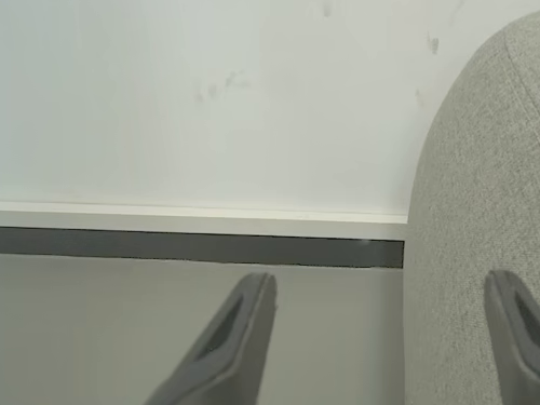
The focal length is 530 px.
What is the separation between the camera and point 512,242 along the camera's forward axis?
0.162 meters

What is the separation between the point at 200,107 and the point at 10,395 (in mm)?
300

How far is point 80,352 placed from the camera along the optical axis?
1.705ft

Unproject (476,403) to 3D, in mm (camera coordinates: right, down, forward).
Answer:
(62, 62, 146)

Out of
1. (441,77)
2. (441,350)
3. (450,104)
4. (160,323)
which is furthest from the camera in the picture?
(160,323)

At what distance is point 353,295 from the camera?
538 millimetres

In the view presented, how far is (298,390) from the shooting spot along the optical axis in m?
0.456

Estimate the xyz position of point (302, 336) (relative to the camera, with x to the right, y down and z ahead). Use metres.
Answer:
(0.030, 0.130, 0.504)

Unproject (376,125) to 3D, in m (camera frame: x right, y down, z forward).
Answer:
(0.097, -0.071, 0.486)

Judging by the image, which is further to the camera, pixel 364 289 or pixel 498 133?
pixel 364 289

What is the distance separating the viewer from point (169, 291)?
572mm

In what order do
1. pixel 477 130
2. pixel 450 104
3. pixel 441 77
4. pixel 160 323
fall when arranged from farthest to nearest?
pixel 160 323, pixel 441 77, pixel 450 104, pixel 477 130

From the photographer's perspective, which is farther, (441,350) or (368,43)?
(368,43)

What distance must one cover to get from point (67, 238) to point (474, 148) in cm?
50.6

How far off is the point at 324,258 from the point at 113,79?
0.840 feet

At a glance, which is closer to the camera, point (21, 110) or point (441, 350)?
point (441, 350)

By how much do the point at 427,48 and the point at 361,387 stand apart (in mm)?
300

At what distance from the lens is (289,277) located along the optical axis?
56.5 centimetres

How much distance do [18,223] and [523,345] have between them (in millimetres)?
611

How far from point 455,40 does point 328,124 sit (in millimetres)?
134

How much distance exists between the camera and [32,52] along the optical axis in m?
0.519

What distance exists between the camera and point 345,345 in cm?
48.9

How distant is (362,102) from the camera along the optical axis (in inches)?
18.78
